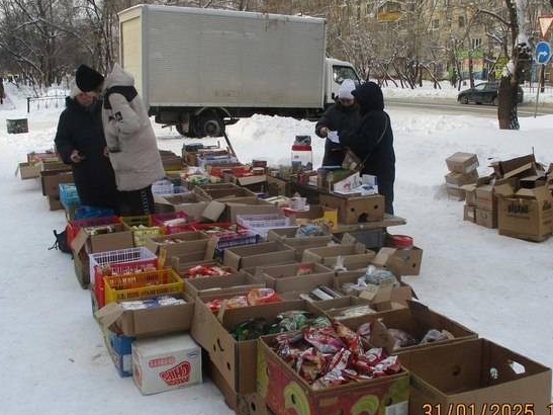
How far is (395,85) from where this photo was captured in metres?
50.8

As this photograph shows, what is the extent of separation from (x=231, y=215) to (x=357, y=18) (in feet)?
19.2

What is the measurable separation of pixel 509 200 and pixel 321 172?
2.19 metres

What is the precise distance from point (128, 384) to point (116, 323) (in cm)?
35

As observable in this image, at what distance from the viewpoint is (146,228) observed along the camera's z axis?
5.23 meters

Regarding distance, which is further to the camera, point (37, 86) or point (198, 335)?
point (37, 86)

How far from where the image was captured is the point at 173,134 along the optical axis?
17.9 metres

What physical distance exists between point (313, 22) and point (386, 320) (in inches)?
563

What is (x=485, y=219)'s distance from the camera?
7334mm

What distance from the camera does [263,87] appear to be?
54.2ft

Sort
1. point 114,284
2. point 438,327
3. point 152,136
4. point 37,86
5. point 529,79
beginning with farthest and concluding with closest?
point 529,79 → point 37,86 → point 152,136 → point 114,284 → point 438,327

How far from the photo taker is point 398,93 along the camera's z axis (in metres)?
45.5

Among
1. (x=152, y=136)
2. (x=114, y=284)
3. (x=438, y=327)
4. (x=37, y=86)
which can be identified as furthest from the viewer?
(x=37, y=86)

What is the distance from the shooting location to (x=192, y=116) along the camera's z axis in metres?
16.0

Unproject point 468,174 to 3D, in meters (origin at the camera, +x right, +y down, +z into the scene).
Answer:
(2.68, -0.46, 8.61)

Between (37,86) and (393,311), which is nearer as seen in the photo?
(393,311)

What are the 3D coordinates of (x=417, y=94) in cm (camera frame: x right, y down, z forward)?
(1013, -812, 4450)

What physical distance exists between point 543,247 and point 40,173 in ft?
21.1

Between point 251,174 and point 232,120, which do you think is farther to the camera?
point 232,120

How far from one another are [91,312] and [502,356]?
119 inches

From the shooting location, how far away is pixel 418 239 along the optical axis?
6916 mm

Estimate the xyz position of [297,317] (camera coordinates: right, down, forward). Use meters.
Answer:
(0.11, 0.58, 3.26)

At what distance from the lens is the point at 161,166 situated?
5.62m
